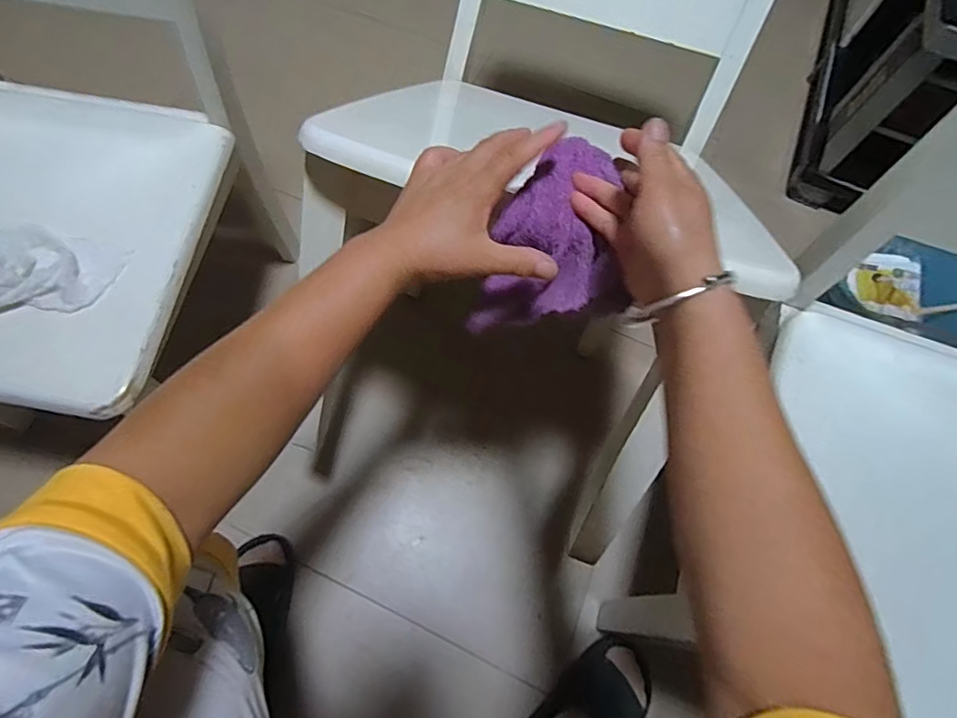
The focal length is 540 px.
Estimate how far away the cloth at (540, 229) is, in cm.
44.6
